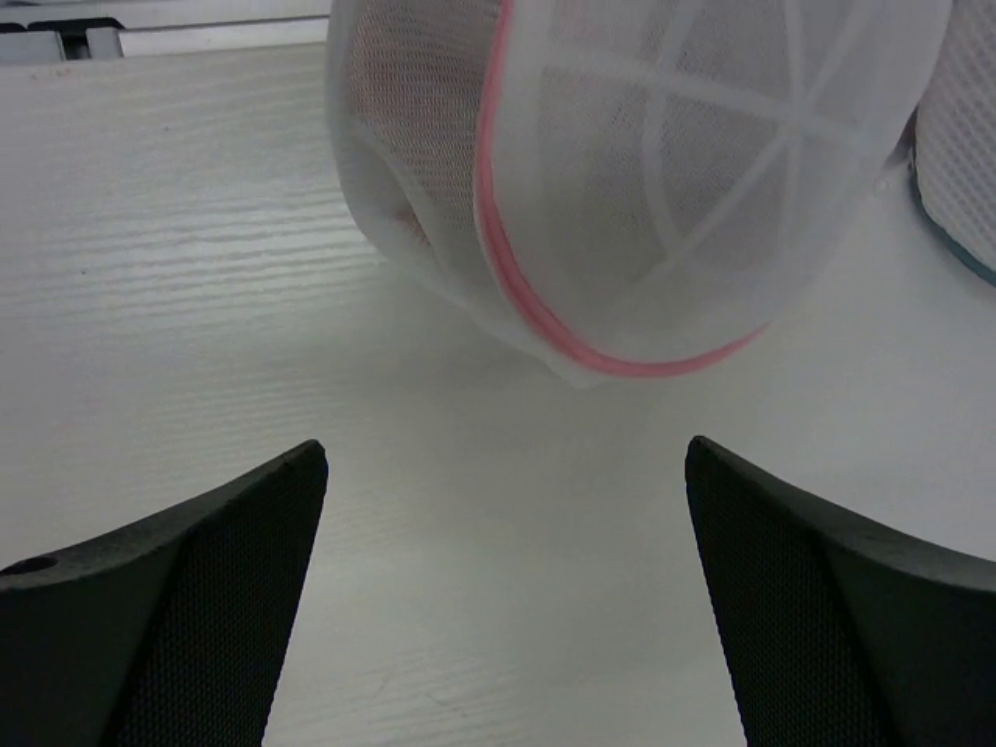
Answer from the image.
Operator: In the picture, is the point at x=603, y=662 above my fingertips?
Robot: nope
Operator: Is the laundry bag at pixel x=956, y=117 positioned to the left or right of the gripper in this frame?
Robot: right
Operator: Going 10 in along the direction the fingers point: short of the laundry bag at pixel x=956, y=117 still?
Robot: nope
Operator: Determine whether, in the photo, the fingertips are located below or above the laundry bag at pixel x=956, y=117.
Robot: below
